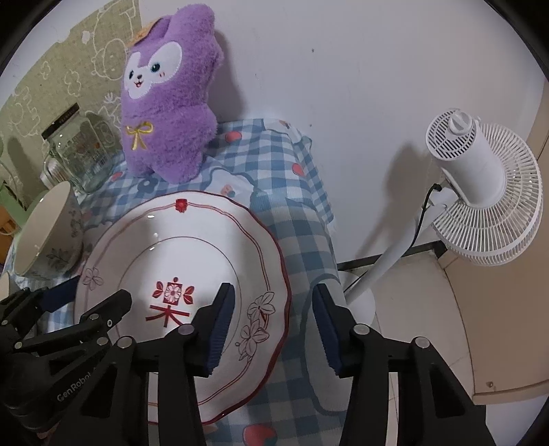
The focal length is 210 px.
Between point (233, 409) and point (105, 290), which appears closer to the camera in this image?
point (233, 409)

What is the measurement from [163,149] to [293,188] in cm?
14.1

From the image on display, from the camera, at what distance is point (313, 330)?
12.7 centimetres

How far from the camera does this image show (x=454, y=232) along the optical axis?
0.272m

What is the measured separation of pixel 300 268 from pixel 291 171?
4.58 inches

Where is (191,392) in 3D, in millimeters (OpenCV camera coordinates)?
(-26, 50, 50)

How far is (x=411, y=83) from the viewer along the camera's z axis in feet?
0.795

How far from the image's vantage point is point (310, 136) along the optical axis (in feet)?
1.111

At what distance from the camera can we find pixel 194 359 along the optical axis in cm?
6.6

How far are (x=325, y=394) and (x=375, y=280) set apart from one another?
1.634 feet

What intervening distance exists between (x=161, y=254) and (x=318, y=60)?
320mm

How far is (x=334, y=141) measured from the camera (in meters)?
0.353

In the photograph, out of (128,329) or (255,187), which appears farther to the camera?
(255,187)

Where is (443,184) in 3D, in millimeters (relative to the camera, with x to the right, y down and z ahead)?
(284, -85, 258)

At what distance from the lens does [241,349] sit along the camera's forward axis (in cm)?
10.8

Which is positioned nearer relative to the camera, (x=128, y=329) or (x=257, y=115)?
(x=128, y=329)

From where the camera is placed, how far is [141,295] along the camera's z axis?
0.473 feet

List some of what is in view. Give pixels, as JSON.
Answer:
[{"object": "white pedestal fan", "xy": [480, 192]}]
